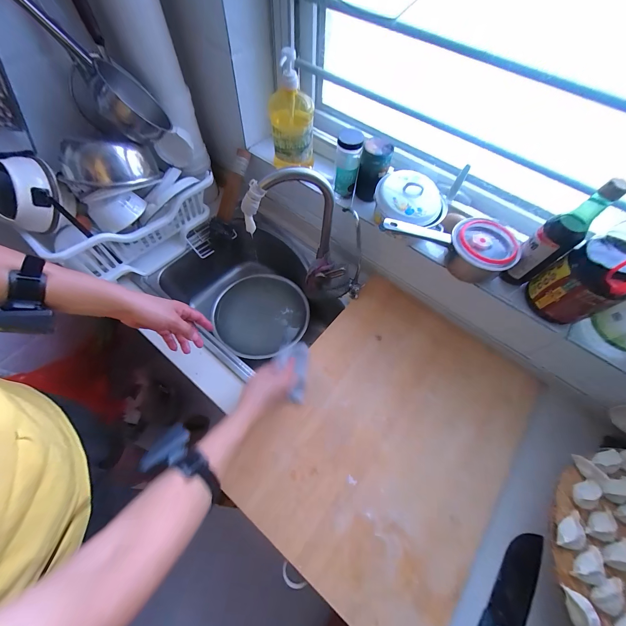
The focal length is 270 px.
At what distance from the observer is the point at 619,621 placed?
41.9cm

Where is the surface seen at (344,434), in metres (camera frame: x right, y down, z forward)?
(0.069, 0.262, 0.590)

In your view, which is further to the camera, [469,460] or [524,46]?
[524,46]

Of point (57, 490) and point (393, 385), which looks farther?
point (393, 385)

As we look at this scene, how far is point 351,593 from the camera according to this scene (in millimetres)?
478

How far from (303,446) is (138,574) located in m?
0.358

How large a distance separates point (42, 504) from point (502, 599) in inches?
30.36

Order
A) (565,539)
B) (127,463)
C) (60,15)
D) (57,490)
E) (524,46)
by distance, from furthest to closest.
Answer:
(127,463) > (524,46) > (60,15) > (565,539) > (57,490)

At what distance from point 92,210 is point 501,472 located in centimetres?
107.2

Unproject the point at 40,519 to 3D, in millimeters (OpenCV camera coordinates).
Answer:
(-355, 269, 356)

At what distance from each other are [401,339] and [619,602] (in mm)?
524

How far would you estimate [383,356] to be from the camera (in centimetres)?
68.5

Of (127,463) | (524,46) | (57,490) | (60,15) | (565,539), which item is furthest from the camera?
(127,463)

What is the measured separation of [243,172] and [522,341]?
34.99 inches

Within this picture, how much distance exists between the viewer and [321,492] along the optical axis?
1.812ft

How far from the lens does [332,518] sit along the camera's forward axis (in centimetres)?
53.5

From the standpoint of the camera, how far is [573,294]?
51.1cm

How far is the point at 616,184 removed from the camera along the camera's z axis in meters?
0.406

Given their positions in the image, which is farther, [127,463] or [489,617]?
[127,463]

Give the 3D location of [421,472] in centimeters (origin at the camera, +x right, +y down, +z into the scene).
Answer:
(22.5, 33.1, 56.5)

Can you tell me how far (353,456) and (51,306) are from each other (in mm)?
596

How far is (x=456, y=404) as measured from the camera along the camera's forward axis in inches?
24.41

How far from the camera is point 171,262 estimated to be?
84.1 centimetres
